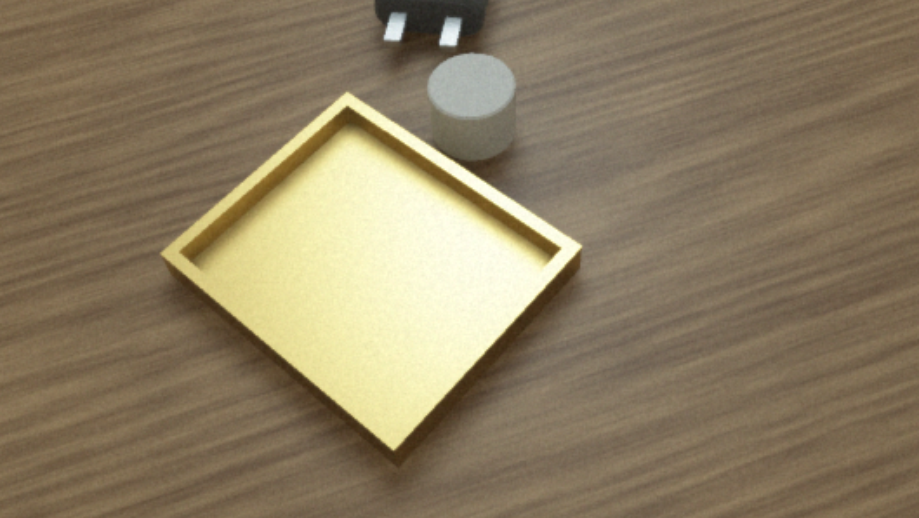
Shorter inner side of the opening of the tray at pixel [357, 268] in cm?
8.2
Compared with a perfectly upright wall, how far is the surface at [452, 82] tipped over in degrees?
90
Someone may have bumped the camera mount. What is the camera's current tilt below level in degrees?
58
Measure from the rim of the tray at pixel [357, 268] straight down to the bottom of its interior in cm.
0.9
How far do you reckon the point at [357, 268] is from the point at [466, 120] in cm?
6.4
